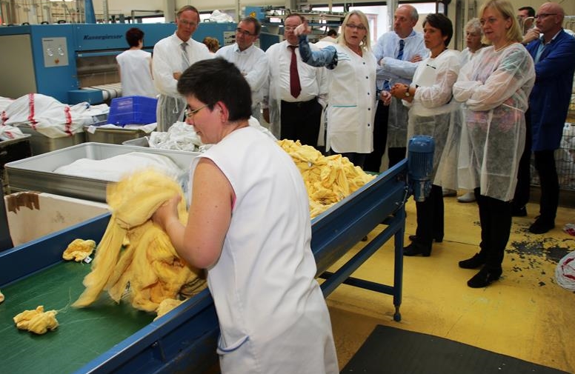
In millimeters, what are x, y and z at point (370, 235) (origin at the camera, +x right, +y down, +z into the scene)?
(623, 365, 3818)

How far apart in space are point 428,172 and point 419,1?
25.9 feet

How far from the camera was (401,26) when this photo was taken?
3974 mm

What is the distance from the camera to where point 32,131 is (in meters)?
4.02

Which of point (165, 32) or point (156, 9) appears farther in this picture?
point (156, 9)

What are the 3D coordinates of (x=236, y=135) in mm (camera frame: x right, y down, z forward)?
(-129, -130, 1292)

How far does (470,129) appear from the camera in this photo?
289cm

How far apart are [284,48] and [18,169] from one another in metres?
2.47

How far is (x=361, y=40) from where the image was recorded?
3608mm

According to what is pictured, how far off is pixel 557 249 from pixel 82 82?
4.64 metres

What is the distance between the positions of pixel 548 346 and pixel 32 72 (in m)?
4.72

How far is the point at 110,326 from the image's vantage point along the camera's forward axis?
144 centimetres

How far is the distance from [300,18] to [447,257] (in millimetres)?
2270

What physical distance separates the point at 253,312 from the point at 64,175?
1.51m

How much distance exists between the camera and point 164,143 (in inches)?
123

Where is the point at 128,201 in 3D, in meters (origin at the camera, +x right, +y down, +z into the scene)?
(-0.46, 0.04, 1.48)

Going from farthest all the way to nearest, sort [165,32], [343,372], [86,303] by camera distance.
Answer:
1. [165,32]
2. [343,372]
3. [86,303]

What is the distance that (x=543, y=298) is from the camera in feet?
9.44

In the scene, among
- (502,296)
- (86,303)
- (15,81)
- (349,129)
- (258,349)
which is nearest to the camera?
(258,349)

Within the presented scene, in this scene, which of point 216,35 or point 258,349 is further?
point 216,35

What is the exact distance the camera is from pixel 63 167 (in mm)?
2719

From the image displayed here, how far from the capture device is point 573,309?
2.76 metres

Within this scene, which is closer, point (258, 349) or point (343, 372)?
point (258, 349)
